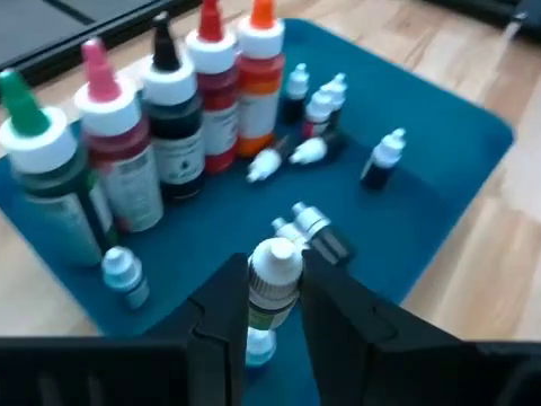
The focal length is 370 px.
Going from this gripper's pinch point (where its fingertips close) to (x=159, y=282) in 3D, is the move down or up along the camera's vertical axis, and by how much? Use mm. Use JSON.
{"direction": "down", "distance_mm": 28}

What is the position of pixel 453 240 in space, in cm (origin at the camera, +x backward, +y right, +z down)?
(-26.4, 12.8, 2.7)

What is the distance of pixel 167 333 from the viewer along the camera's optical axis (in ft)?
0.193

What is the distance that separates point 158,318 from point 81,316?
0.141 feet

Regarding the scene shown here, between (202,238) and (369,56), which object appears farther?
(369,56)

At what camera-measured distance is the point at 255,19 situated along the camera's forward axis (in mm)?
212

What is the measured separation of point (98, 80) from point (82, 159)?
0.121 ft

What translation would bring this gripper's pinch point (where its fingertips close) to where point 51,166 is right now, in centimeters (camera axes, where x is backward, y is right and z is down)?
(-4.0, -9.6, -3.6)

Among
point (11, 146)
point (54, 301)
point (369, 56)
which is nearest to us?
point (11, 146)

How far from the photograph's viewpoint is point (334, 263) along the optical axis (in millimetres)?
221

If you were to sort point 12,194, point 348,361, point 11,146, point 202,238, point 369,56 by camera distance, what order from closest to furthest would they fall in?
point 348,361
point 11,146
point 12,194
point 202,238
point 369,56

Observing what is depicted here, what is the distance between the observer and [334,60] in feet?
0.947

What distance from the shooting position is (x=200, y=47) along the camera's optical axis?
196mm

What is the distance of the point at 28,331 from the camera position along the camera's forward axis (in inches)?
7.35

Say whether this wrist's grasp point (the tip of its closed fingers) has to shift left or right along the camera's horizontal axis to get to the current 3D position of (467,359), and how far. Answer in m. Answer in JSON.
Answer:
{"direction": "right", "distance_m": 0.017}

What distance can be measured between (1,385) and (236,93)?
0.211 metres

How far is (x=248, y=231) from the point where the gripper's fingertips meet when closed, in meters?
0.137

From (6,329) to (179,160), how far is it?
133 millimetres

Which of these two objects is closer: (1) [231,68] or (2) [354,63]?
(1) [231,68]

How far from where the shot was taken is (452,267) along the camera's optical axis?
250 millimetres

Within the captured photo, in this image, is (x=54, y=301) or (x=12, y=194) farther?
(x=54, y=301)

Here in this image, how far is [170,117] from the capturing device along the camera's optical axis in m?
0.189

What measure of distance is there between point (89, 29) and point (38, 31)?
211.4 cm

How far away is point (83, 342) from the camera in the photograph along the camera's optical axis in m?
0.034

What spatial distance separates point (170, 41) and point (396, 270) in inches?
7.51

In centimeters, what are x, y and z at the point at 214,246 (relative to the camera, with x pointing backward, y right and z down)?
(-23.5, -3.6, 2.8)

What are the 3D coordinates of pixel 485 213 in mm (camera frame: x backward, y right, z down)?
(-284, 160, 8)
